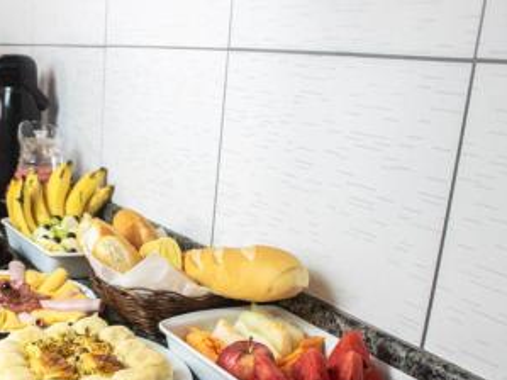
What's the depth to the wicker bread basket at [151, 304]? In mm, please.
1273 mm or so.
